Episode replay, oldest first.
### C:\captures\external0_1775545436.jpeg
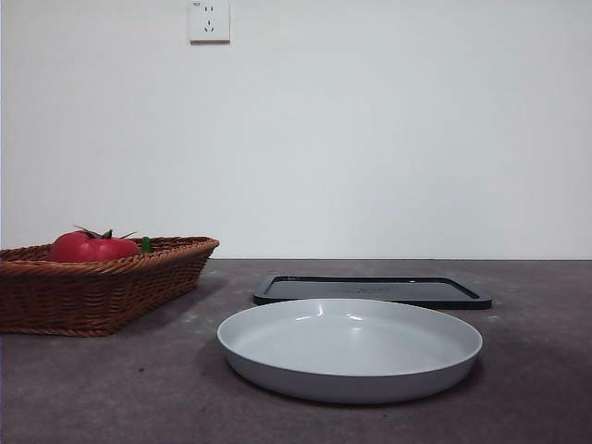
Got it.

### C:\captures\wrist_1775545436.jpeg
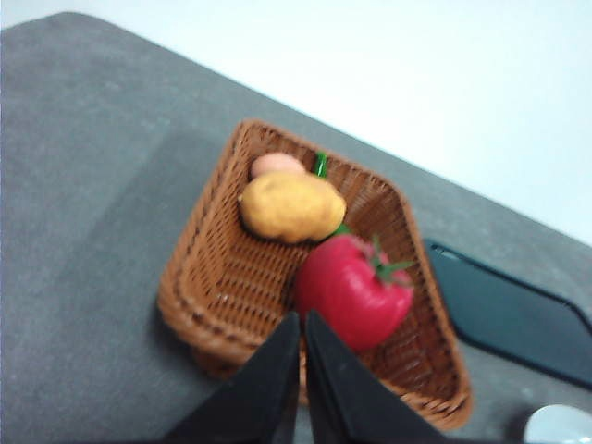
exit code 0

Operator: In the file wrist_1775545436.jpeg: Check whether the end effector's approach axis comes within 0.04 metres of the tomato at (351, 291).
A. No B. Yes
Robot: A
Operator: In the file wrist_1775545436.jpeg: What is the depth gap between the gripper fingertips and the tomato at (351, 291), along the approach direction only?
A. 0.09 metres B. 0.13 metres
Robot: B
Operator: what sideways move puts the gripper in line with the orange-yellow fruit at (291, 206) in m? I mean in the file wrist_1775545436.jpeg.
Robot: 0.01 metres to the left.
